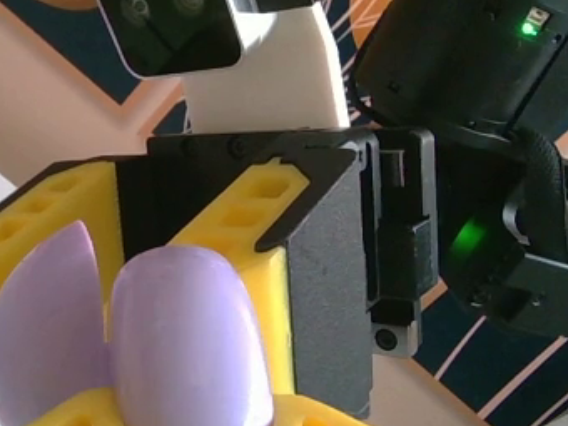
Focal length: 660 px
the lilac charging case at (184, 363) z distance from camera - 3.1 inches
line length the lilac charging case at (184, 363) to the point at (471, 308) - 8.2 inches
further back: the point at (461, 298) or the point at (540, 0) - The point at (461, 298)
